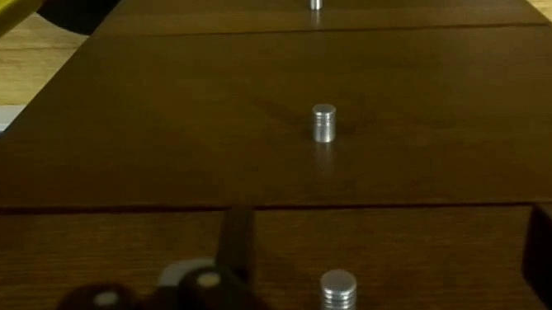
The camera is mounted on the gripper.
(1) Estimate how far from the lens the point at [73, 170] is. (Unit: millimeters)
Solution: about 293 mm
(2) Estimate how far from the lens the point at [415, 296] is. (Unit: millimeters)
Solution: about 210 mm
(3) Estimate how far from the lens the point at [407, 89] is. (Unit: millimeters)
Solution: about 362 mm
(4) Estimate how far from the lens the point at [320, 43] is. (Unit: millimeters)
Solution: about 435 mm
(5) Estimate how far from the lens the point at [172, 241] is. (Unit: millimeters)
Solution: about 241 mm
(6) Estimate how far from the lens the point at [67, 170] is. (Unit: millimeters)
Solution: about 293 mm
(7) Find the depth of the point at [120, 101]. (Unit: millimeters)
Solution: about 360 mm
